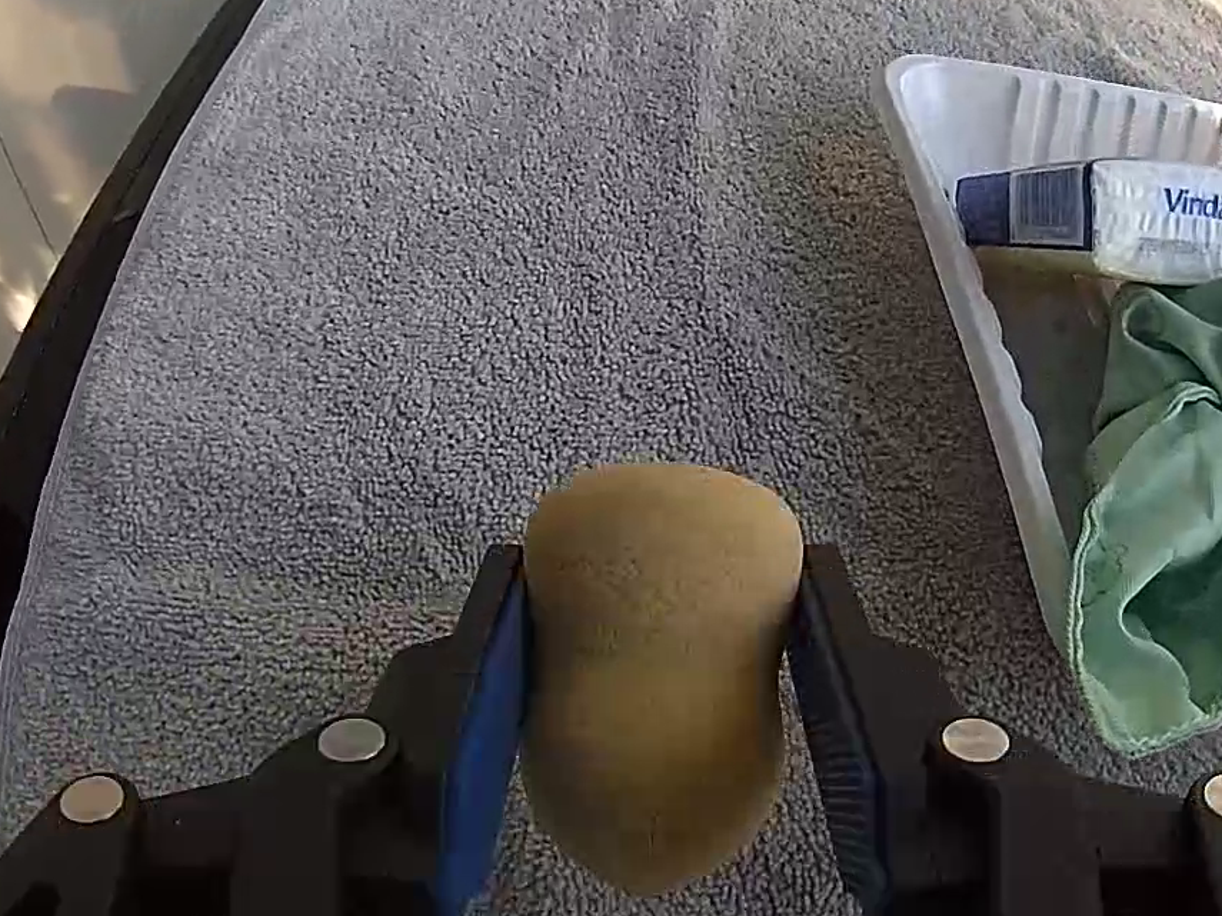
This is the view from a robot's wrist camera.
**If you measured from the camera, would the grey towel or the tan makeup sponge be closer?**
tan makeup sponge

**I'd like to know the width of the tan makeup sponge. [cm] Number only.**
3.0

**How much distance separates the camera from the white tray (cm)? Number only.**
25.6

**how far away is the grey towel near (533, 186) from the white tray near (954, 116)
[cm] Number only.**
13.0

